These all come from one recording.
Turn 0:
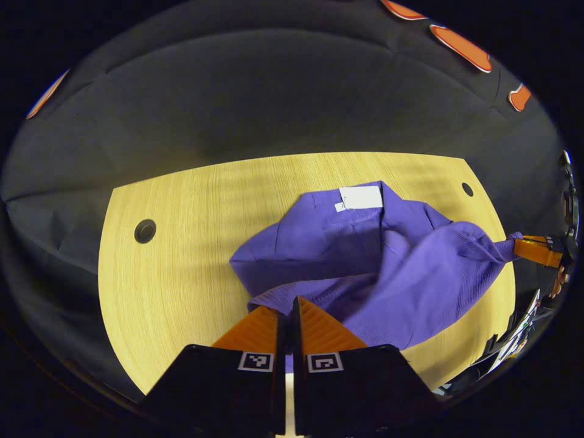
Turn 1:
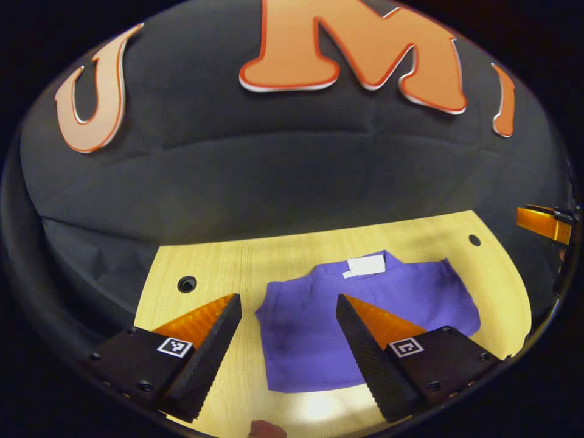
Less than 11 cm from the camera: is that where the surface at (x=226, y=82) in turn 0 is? No.
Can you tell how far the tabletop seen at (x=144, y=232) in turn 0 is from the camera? Approximately 34.0 cm.
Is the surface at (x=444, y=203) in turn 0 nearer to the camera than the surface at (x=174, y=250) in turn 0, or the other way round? The surface at (x=174, y=250) in turn 0 is closer to the camera.
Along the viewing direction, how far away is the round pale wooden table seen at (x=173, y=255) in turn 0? It's about 32.3 cm away.
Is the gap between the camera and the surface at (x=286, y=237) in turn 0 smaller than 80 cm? Yes.
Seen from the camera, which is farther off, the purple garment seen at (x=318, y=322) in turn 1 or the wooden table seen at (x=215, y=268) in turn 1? The wooden table, by depth.
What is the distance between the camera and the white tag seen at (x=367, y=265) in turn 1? The camera is 44.5 cm from the white tag seen at (x=367, y=265) in turn 1.
